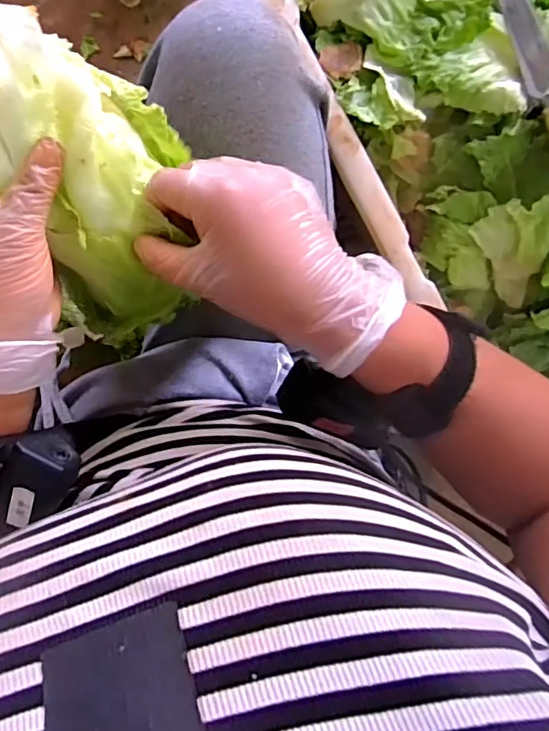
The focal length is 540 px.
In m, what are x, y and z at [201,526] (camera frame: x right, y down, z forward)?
(-0.031, 0.060, 0.225)

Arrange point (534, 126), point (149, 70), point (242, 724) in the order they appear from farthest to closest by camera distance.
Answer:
1. point (534, 126)
2. point (149, 70)
3. point (242, 724)

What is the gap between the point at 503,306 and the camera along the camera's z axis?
1.691 feet

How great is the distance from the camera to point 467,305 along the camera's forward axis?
1.728 feet

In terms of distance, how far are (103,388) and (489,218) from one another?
0.346 meters

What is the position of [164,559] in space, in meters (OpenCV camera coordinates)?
(-0.044, 0.071, 0.220)

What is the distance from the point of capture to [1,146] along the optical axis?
0.238 metres

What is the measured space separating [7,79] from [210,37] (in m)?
0.157

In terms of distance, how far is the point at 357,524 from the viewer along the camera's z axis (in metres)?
0.229

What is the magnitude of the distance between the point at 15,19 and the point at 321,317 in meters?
0.205

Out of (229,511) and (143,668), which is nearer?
(143,668)

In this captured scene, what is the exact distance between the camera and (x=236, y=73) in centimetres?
32.7

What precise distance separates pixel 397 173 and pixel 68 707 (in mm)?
425

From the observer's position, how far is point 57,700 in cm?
19.7

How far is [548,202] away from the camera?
0.437m

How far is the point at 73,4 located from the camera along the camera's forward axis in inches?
26.39

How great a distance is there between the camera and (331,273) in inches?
10.23

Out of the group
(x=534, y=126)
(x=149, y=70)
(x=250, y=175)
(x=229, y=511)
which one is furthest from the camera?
(x=534, y=126)

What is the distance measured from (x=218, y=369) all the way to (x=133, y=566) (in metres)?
0.211

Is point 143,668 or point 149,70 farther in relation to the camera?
point 149,70

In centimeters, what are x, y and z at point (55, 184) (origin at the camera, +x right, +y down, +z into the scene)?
(-11.3, -9.3, 25.1)

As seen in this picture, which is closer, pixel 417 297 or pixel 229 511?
pixel 229 511

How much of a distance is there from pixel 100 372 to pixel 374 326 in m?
0.245
